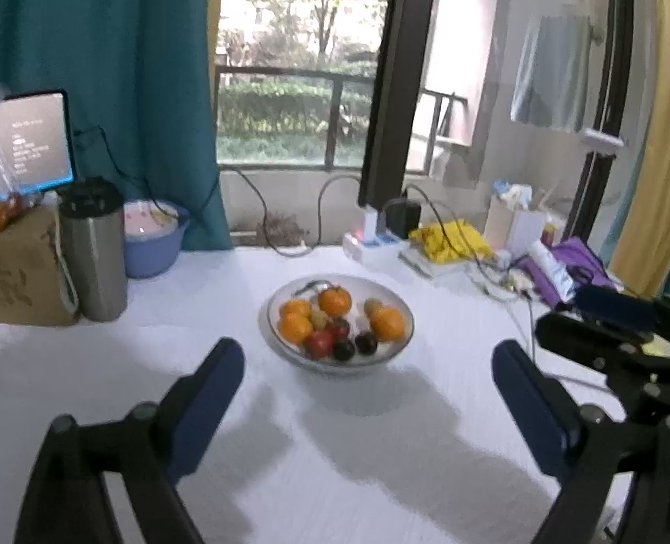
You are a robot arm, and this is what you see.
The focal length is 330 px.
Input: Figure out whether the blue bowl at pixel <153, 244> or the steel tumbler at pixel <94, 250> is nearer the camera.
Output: the steel tumbler
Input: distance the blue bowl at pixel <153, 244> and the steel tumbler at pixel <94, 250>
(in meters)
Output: about 0.110 meters
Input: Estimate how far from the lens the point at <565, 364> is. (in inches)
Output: about 14.2 inches
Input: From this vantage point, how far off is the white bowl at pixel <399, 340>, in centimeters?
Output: about 38.0 centimeters
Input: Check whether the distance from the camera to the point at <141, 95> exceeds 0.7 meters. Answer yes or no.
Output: no
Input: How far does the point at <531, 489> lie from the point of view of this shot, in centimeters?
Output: about 22.1 centimeters
